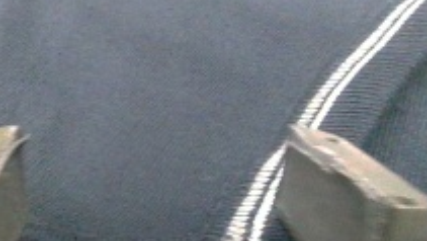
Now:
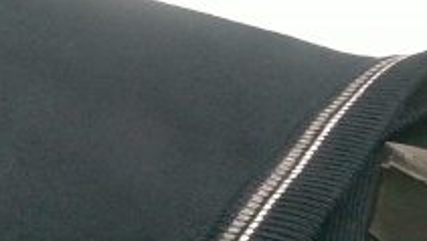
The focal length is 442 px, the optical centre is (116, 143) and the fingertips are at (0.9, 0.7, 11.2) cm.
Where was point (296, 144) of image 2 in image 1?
[377, 29]
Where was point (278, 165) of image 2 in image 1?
[362, 43]
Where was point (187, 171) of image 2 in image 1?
[280, 52]
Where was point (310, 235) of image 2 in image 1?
[395, 87]
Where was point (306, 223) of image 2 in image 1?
[391, 79]
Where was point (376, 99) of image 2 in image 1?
out of view
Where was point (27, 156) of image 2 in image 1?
[140, 47]
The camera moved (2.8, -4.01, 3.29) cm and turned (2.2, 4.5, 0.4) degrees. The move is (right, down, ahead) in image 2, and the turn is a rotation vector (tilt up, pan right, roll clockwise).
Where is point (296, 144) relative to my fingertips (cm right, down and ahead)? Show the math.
In image 1: (377, 29)
Lens distortion: small
Without the rotation = (377, 29) rotated by (-2.2, -4.5, -0.4) degrees = (329, 50)
Shift in y = 50 - 144 = -94 px
Pixels from centre = 50 - 143 = -93 px
Depth = (focal length * move down - pixels from centre * move ahead) / shift = (442 * (-4.01) - (-93) * 3.29) / (-94) = (-1772.42 - (-305.97)) / (-94) = -1466.45 / (-94) = 15.6 cm
Right of the camera = (x - centre x) * depth / focal length = (296 - 116) * 15.6 / 442 = 6.4 cm
Down from the camera = (y - centre y) * depth / focal length = (144 - 143) * 15.6 / 442 = 0.0 cm
Offset = (right, down, depth) - fingertips = (6.4, 0.0, 15.6) - (0.9, 0.7, 11.2) = (5.5, -0.7, 4.4) cm
Is that point where the fingertips would close? no
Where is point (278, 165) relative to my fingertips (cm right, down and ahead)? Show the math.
In image 1: (362, 43)
Lens distortion: small
Without the rotation = (362, 43) rotated by (-2.2, -4.5, -0.4) degrees = (316, 63)
Shift in y = 63 - 165 = -102 px
Pixels from centre = 63 - 143 = -80 px
Depth = (focal length * move down - pixels from centre * move ahead) / shift = (442 * (-4.01) - (-80) * 3.29) / (-102) = (-1772.42 - (-263.2)) / (-102) = -1509.22 / (-102) = 14.8 cm
Right of the camera = (x - centre x) * depth / focal length = (278 - 116) * 14.8 / 442 = 5.4 cm
Down from the camera = (y - centre y) * depth / focal length = (165 - 143) * 14.8 / 442 = 0.7 cm
Offset = (right, down, depth) - fingertips = (5.4, 0.7, 14.8) - (0.9, 0.7, 11.2) = (4.5, 0.0, 3.6) cm
Is that point where the fingertips would close? no
